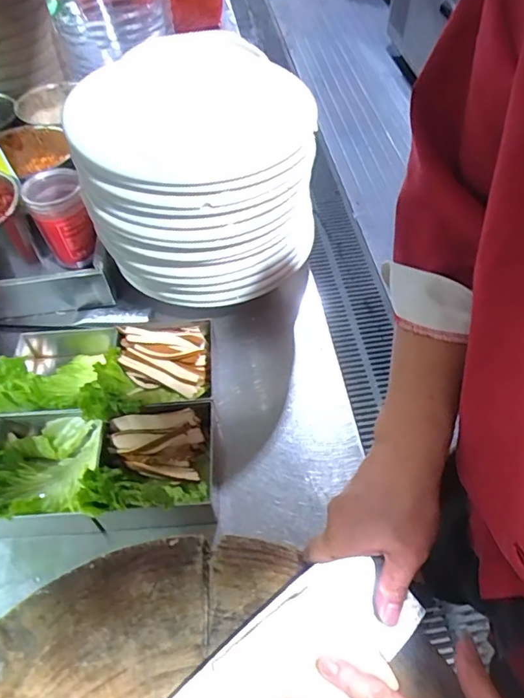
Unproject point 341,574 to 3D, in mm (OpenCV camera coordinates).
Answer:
(63, 179, 410)

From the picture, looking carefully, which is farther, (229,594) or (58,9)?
(58,9)

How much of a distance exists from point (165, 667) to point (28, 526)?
0.831ft

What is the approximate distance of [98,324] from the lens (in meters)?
0.729

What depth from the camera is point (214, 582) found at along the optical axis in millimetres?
436

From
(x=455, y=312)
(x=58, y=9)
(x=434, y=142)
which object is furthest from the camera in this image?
(x=58, y=9)

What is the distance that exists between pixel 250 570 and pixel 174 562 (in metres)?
0.066

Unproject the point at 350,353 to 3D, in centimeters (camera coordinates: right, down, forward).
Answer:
(32.3, 1.7, 189.1)

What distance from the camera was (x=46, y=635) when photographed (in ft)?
1.362

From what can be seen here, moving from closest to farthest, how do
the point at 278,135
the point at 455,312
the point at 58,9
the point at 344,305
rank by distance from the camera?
the point at 455,312, the point at 58,9, the point at 278,135, the point at 344,305

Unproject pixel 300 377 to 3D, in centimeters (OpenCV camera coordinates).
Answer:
(5.1, 3.7, 67.8)

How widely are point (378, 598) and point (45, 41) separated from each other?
1.167 meters

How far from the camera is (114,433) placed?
58.7 centimetres

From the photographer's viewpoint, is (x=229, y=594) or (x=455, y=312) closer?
(x=455, y=312)

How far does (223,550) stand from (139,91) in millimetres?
989

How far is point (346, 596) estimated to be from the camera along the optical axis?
402 millimetres

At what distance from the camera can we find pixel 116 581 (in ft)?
1.434

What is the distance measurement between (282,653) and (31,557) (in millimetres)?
304

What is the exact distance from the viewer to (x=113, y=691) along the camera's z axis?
39.6cm

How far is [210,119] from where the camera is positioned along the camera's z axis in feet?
4.175

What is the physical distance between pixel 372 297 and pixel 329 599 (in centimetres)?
170.5

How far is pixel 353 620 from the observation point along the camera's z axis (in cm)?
39.4

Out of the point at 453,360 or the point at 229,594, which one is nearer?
the point at 453,360
